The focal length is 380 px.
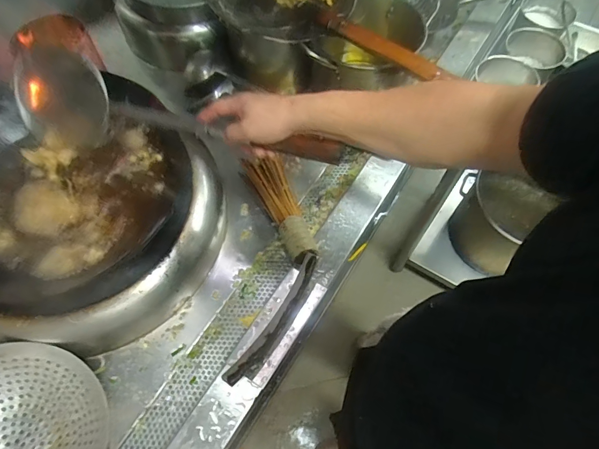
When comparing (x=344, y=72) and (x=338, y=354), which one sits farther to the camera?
(x=338, y=354)

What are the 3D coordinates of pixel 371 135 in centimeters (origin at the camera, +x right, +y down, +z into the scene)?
(8.6, -10.7, 46.0)

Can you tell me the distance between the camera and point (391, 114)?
436 mm

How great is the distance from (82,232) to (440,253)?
1.34 metres

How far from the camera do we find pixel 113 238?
2.090 ft

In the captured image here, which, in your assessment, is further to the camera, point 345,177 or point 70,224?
point 345,177

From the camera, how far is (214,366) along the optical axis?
69.1cm

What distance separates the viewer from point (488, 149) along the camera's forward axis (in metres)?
0.41

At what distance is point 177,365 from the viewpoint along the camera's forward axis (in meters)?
0.69

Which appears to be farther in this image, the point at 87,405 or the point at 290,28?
the point at 290,28

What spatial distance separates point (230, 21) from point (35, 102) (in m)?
0.41

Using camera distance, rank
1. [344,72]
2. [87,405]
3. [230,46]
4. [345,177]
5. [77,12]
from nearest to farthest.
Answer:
[87,405], [344,72], [345,177], [230,46], [77,12]

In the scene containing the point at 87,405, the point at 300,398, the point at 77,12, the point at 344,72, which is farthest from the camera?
the point at 300,398

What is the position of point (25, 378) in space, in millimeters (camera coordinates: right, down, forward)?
(-454, 256, 632)

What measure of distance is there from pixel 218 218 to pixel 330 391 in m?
0.94

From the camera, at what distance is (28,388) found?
634 mm

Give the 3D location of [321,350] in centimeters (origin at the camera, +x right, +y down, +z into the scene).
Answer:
(8.2, 47.5, 143.6)

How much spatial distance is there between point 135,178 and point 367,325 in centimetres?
109.6

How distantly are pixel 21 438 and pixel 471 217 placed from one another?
1.38 meters

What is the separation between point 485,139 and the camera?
41.2 cm

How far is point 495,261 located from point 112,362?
124.5 cm

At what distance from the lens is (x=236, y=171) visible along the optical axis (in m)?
0.87

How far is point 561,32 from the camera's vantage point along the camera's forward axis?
2.743 ft
